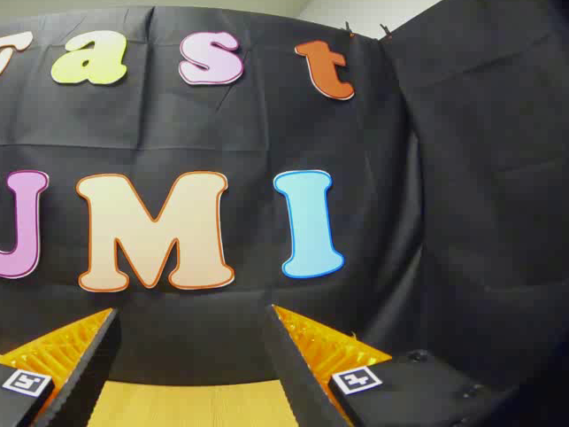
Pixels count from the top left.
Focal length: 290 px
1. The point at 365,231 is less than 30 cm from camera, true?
No.
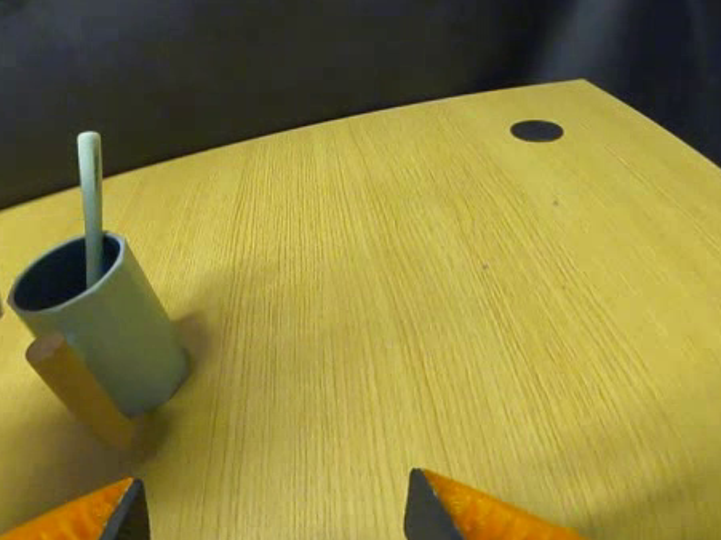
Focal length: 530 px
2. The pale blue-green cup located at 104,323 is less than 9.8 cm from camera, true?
No.
